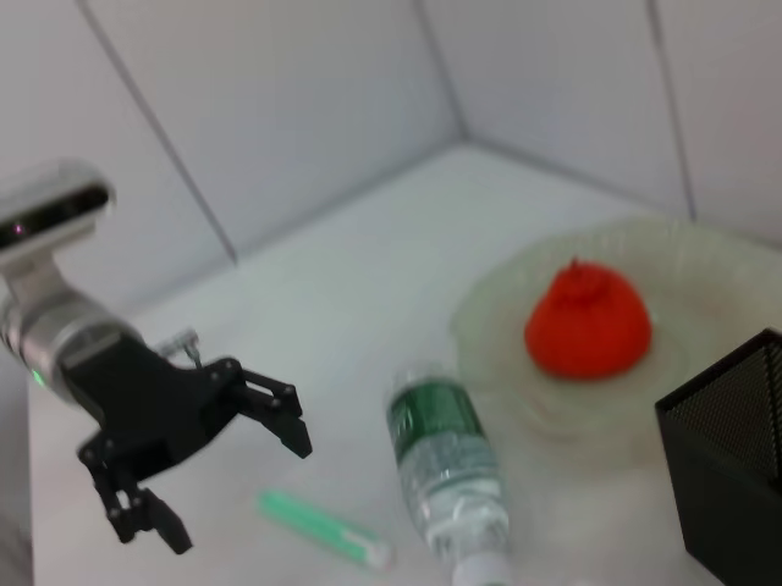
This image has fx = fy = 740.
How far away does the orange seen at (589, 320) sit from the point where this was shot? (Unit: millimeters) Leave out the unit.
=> 495
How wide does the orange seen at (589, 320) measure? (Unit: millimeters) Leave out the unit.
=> 78
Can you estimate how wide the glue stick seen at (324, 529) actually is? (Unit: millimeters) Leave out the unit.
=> 18
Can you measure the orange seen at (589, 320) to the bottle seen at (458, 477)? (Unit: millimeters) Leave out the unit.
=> 151
